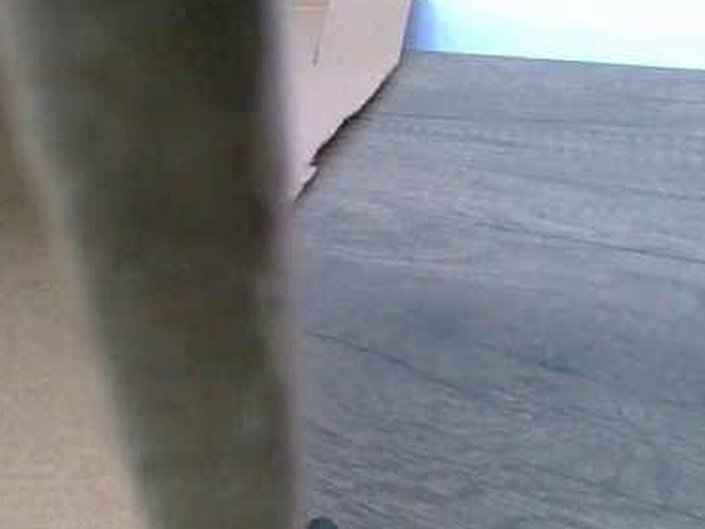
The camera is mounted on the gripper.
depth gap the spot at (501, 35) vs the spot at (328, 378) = 23.0 cm
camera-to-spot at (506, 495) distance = 23.1 cm
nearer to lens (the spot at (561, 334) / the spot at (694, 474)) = the spot at (694, 474)
